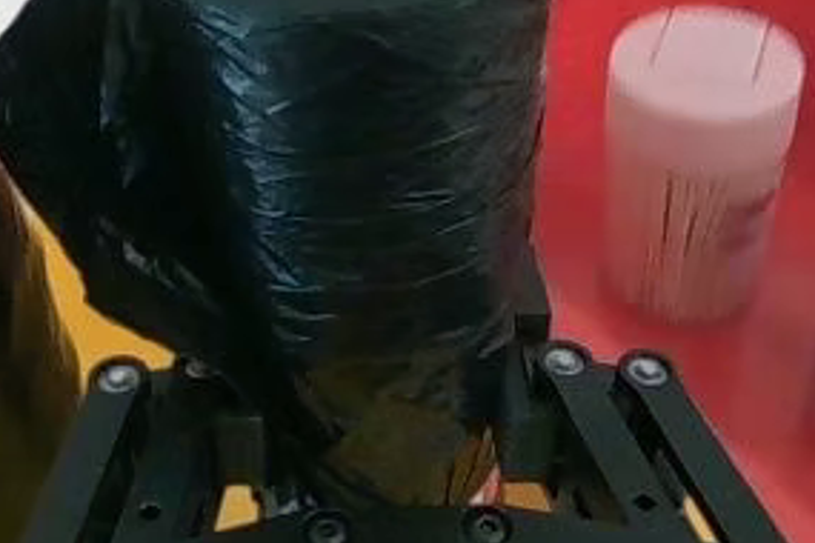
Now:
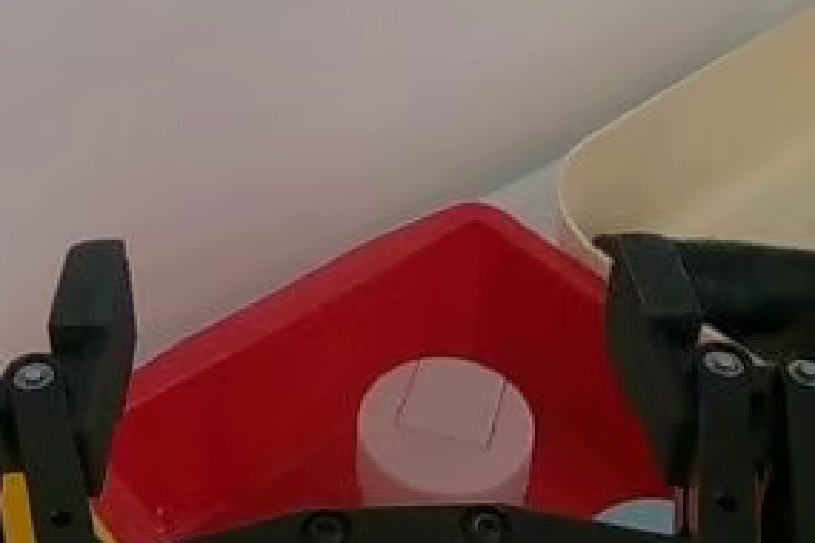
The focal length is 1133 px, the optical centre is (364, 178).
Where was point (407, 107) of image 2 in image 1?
out of view
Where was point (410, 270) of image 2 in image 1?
out of view
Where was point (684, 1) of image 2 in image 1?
out of view
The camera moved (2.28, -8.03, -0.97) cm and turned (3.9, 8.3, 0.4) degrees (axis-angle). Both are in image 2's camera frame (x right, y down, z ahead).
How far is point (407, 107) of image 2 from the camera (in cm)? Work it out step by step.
Match in image 1: out of view, so can't triangulate
Depth ≈ 49.9 cm
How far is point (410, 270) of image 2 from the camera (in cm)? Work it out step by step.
Match in image 1: out of view, so can't triangulate
Depth ≈ 40.4 cm
